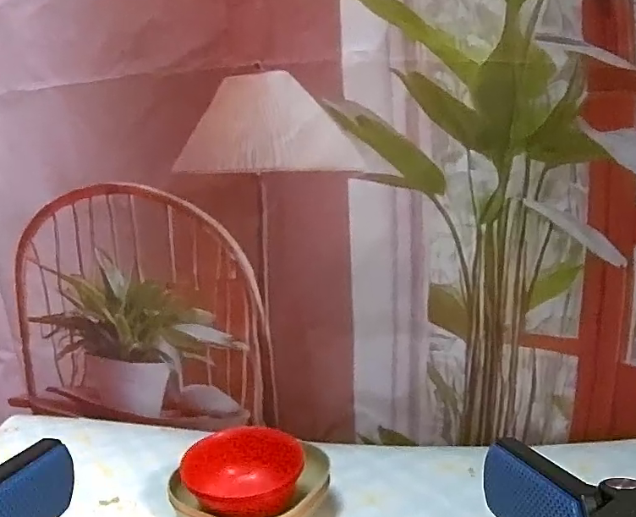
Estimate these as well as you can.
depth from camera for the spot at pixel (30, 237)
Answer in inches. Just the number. 34.7
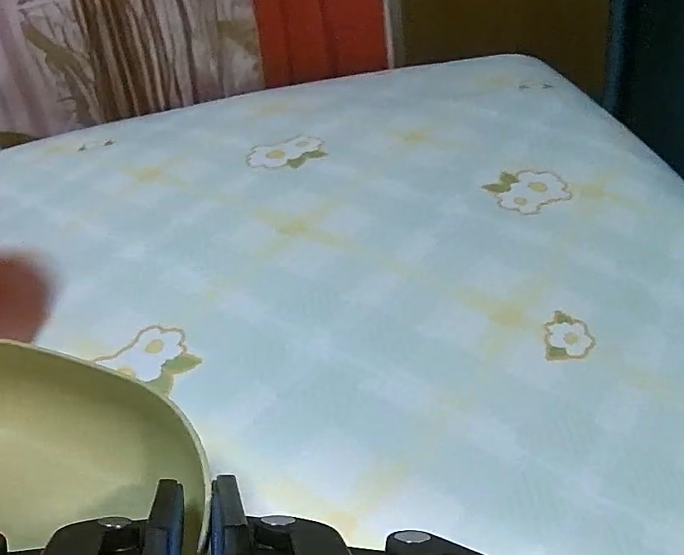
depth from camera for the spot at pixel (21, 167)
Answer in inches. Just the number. 15.2
